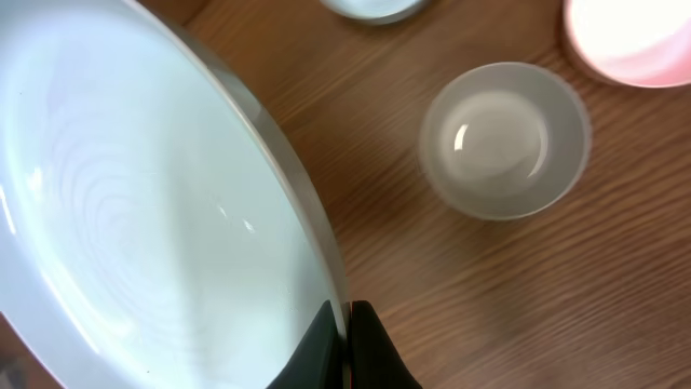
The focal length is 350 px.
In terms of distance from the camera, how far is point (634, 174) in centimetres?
28.1

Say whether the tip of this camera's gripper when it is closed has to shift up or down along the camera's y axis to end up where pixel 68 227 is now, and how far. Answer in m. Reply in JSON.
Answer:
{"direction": "up", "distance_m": 0.021}

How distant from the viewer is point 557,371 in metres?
0.31

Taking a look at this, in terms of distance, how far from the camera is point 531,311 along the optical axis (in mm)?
310

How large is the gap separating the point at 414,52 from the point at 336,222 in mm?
175

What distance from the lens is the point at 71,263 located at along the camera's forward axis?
5.66 inches

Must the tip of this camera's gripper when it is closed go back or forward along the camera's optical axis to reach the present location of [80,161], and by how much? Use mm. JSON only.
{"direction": "forward", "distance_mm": 34}

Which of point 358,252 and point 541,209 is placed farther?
point 358,252

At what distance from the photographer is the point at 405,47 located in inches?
12.57

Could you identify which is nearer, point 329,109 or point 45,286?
point 45,286

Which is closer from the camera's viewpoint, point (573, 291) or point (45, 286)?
point (45, 286)

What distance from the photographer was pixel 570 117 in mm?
288

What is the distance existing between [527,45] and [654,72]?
0.09 m

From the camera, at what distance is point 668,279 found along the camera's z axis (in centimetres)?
28.2

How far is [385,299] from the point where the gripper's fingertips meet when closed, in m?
0.26

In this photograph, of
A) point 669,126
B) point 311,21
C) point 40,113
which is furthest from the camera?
point 311,21

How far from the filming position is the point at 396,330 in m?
0.34

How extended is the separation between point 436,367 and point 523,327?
0.09m

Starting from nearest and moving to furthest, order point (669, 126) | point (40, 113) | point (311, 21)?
point (40, 113) → point (669, 126) → point (311, 21)

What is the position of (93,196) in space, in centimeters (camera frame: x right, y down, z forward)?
(-9.5, 0.1, 13.2)

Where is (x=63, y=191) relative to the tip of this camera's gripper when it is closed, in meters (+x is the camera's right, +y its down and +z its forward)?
(-0.108, -0.035, 0.040)

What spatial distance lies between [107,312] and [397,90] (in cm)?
27.5

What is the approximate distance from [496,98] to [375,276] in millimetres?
197

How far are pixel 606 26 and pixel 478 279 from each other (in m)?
0.23

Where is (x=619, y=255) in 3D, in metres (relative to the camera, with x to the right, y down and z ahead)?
(0.231, 0.052, 0.289)

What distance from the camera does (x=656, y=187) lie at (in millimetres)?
278

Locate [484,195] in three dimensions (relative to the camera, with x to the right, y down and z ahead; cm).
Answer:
(12.7, 0.2, 31.3)
